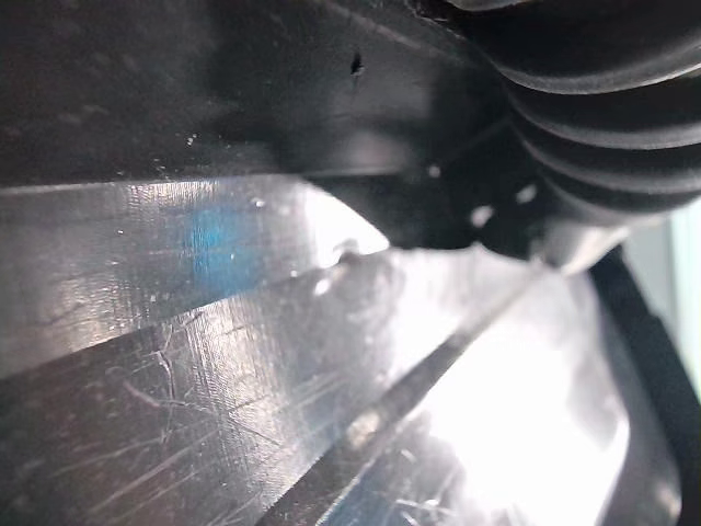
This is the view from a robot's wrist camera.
Q: Using depth, how far is pixel [134, 93] from pixel [76, 259]?
A: 5 cm
Q: Estimate the real-world distance between pixel [346, 331] and pixel [115, 80].
A: 8 cm
Q: Guess how far pixel [659, 216] is from the lens.
A: 7 cm
Q: What's the z-distance of pixel [256, 102] from the camera?
A: 7 cm
Q: What's the depth to pixel [76, 259]?
A: 7 cm
Q: I want the one farther from the camera, pixel [144, 442] or pixel [134, 93].
A: pixel [134, 93]
Q: What depth would a depth sensor at the camera report for pixel [346, 331]?
A: 9 cm
Q: If I drew a straight line from pixel [659, 216] to pixel [256, 102], how long would it be?
A: 8 cm
